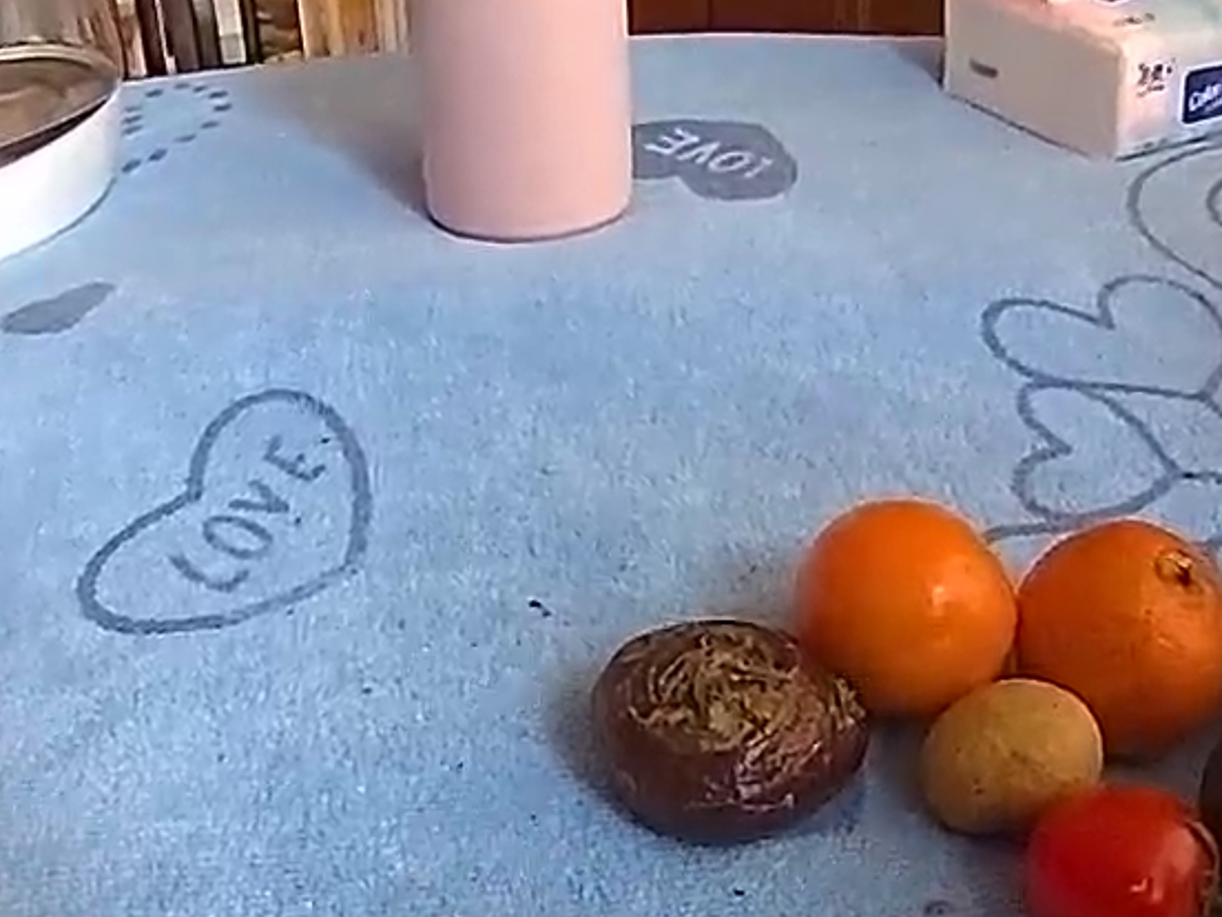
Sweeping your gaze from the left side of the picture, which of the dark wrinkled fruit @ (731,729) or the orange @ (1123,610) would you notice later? the orange
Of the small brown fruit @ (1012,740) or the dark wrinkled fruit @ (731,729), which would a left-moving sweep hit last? the dark wrinkled fruit
